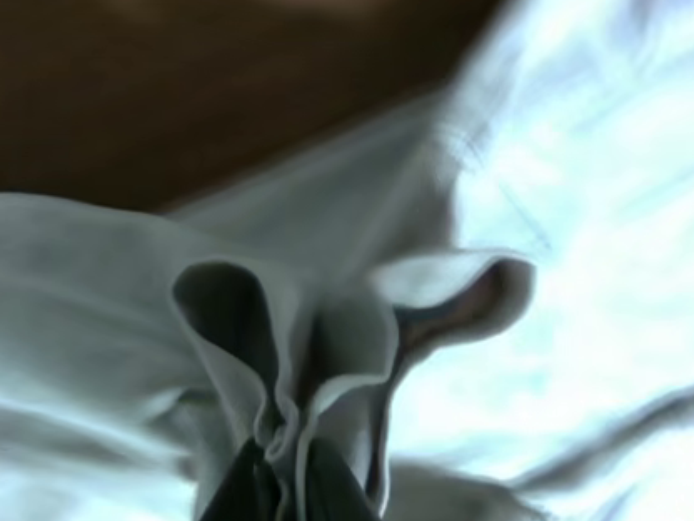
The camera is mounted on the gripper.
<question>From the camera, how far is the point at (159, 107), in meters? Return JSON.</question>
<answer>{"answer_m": 0.153}</answer>
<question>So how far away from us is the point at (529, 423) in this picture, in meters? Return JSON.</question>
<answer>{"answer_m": 0.212}</answer>
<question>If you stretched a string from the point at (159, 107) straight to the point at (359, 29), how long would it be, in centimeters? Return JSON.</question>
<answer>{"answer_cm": 6.4}</answer>
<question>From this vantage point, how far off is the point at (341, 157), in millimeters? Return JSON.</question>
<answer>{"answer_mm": 170}</answer>
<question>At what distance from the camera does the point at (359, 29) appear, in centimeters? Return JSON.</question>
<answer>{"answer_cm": 16.4}</answer>
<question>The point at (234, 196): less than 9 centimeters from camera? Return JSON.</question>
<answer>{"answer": false}</answer>
